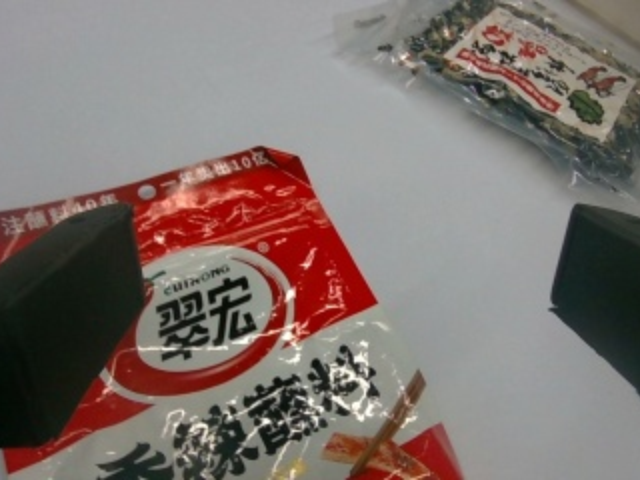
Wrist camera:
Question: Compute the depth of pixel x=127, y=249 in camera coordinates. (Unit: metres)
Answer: Depth: 0.085 m.

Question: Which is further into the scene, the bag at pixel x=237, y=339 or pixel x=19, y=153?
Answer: That would be pixel x=19, y=153.

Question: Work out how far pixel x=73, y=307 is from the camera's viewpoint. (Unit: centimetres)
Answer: Pixel x=73, y=307 sits about 6.9 cm away.

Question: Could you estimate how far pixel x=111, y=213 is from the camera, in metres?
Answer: Roughly 0.086 m.

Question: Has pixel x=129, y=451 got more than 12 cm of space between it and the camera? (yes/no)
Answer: Yes

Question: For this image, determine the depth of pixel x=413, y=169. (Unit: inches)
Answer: Maybe 10.2 in.

